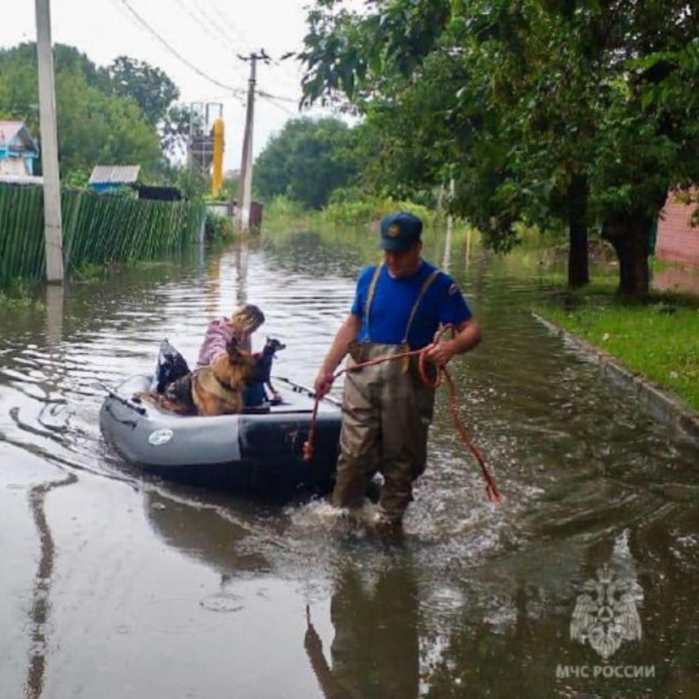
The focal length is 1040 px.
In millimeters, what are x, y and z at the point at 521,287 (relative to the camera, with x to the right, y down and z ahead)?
(3768, -1355, 22812)

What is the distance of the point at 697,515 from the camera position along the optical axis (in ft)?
21.5

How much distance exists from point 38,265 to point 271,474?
14528mm

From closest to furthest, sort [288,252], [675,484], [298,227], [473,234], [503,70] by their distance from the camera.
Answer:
1. [675,484]
2. [503,70]
3. [288,252]
4. [473,234]
5. [298,227]

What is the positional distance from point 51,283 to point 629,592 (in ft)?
54.1

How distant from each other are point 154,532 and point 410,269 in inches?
84.8

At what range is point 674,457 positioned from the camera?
801 cm

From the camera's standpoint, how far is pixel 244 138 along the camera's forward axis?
45.3 metres

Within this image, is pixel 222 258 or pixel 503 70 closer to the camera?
pixel 503 70

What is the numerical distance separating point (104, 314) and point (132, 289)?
177 inches

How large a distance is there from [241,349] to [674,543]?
309cm

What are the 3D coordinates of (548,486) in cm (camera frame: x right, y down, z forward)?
(138, 95, 724)

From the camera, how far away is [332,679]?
4.25 meters

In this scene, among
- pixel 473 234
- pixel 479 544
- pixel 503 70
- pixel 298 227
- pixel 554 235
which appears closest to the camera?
pixel 479 544

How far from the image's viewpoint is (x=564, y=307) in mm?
17422

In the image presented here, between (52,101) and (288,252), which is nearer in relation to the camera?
(52,101)

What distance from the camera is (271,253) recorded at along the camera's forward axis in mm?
37312

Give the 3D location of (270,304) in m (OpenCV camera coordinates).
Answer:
(-1.44, -0.82, 18.92)

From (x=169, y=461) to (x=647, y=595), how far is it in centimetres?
325

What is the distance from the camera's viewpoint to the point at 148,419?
285 inches

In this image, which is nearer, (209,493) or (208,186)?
(209,493)

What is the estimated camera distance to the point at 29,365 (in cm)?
1147

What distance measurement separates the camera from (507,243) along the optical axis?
2052 cm
